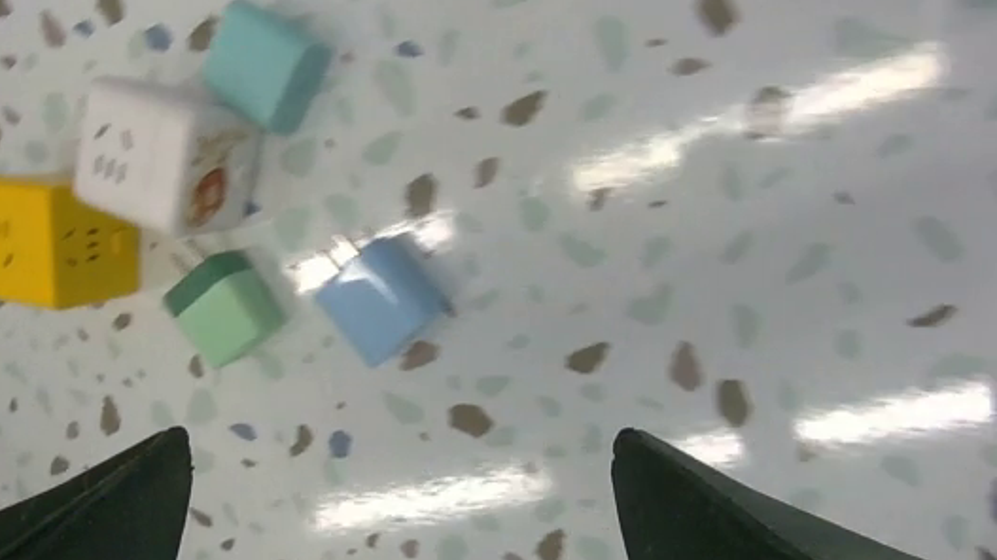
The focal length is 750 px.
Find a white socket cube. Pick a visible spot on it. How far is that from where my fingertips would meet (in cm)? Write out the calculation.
Where the fingertips would meet: pixel (399, 449), depth: about 14.9 cm
White socket cube: pixel (167, 159), depth: about 30.6 cm
Ahead = object depth - fingertip depth = 30.6 - 14.9 = 15.7 cm
Right of the fingertips: about -9.7 cm
Down from the fingertips: about -10.0 cm
Total distance = sqrt(ahead^2 + right^2 + down^2) = sqrt(15.7^2 + (-9.7)^2 + (-10.0)^2) = 21.0 cm
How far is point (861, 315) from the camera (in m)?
0.276
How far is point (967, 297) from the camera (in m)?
0.262
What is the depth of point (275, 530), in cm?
40.3
